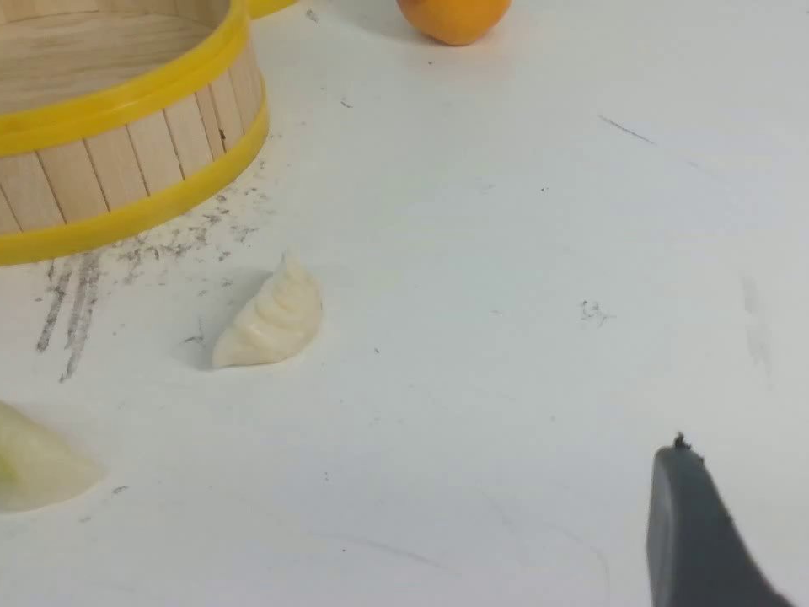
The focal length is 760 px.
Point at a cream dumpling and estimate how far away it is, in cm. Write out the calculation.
Pixel: (272, 321)
Opposite edges: (242, 366), (314, 278)
Apparent span = sqrt((314 - 242)^2 + (366 - 278)^2) = 114 px
Actual span ≈ 4.5 cm
Distance = focal length * actual span / apparent span = 760 * 4.5 / 114 = 30.0 cm
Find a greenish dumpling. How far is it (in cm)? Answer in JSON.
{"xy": [6, 459], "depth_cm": 24.7}
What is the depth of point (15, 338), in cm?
30.9
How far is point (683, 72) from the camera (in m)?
0.47
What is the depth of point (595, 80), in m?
0.46
